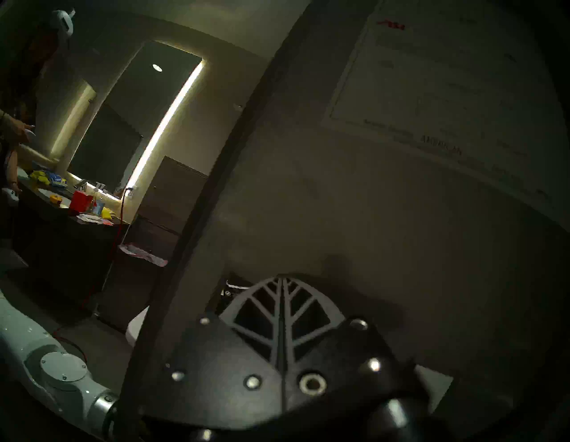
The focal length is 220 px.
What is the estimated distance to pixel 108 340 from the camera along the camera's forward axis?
1.903 m

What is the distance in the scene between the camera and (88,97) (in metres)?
2.216

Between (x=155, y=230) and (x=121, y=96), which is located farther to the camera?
(x=121, y=96)

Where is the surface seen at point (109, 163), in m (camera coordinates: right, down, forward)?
(-2.049, -0.665, 2.328)

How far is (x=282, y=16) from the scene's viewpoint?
1.889 m

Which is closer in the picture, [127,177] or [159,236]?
[159,236]

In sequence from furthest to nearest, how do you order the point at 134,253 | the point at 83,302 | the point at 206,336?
the point at 83,302, the point at 134,253, the point at 206,336

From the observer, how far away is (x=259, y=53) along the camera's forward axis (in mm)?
2286

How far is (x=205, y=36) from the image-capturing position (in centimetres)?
226.0

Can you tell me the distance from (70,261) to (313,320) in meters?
2.455

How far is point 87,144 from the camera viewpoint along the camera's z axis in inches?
90.38

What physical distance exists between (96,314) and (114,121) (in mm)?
2276

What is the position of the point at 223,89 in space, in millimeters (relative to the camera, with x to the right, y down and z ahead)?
(-642, -1454, 2301)

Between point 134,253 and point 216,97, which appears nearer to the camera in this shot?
point 134,253

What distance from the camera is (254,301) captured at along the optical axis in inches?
3.56

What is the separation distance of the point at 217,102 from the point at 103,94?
1.554 metres

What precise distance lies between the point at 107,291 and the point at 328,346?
2.870 metres

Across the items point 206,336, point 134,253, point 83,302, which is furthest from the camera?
point 83,302

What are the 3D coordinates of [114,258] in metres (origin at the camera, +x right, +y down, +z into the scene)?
(-1.756, 0.416, 2.084)

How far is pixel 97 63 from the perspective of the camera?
2228 mm

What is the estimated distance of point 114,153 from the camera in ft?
7.630

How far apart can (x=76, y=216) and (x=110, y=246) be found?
1.707 feet

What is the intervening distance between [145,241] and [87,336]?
4.114ft
